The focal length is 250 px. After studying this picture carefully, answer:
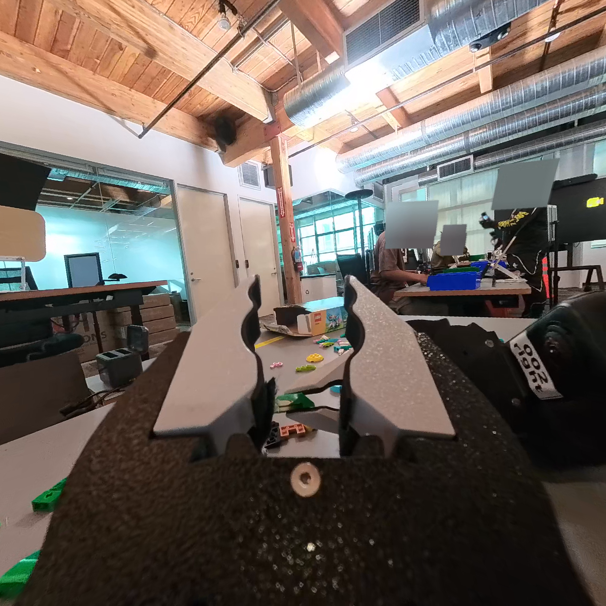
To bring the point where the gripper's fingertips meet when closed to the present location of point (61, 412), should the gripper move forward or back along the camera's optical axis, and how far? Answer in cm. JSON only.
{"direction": "forward", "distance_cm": 20.2}

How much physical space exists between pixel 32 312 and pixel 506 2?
11.676 ft

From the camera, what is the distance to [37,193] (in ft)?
3.810

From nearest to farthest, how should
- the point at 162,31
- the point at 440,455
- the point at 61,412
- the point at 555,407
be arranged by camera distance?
the point at 440,455
the point at 555,407
the point at 61,412
the point at 162,31

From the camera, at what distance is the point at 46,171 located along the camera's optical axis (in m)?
1.135

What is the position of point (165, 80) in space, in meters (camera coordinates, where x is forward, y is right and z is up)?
(3.256, -1.764, 2.844)

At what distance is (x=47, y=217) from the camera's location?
2849 millimetres

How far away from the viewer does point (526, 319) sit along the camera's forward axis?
58.9 cm

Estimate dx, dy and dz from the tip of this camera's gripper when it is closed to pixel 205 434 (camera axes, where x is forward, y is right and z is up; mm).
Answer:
(-90, -24, -47)

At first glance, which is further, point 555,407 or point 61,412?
point 61,412

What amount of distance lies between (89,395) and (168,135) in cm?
462.2

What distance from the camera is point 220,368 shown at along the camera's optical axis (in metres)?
0.078

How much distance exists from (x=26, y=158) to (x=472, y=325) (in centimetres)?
430.6

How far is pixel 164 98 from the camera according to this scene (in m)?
3.558

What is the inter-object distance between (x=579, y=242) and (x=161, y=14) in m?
6.554

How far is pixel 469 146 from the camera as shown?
4.459 metres

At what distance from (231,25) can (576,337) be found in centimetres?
393.7

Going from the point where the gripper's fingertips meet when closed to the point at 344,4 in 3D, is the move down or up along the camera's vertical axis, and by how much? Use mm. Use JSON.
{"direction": "up", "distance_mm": 2976}

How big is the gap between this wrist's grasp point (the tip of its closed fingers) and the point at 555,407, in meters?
0.200

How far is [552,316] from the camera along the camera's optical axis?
0.413ft

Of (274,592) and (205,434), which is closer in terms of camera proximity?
(274,592)

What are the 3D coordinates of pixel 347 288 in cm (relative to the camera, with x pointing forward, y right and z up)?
(12.5, 2.2, 0.7)

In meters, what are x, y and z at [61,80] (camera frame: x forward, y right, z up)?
(2.811, -2.668, 2.465)

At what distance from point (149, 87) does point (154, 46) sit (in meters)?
1.150

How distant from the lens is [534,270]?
94.19 inches

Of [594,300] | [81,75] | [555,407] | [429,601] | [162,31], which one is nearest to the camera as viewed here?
[429,601]

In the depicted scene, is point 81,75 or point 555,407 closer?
point 555,407
